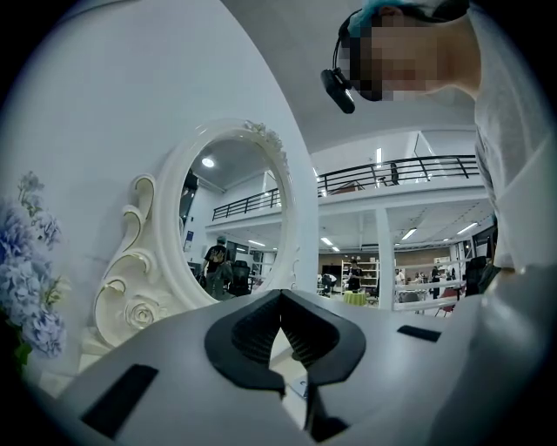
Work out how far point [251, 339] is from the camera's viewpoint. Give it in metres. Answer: 0.063m.
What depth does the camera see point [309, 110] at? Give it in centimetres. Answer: 311.8cm.
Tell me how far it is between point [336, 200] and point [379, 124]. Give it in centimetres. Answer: 291.5cm.
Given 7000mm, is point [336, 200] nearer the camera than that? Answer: Yep.
